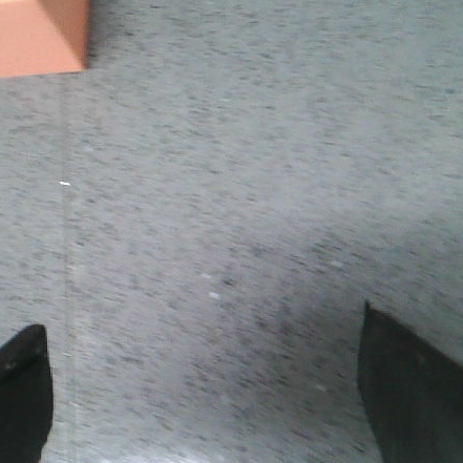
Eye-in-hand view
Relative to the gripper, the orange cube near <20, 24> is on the left.
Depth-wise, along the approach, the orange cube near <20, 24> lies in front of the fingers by 7.6 in.
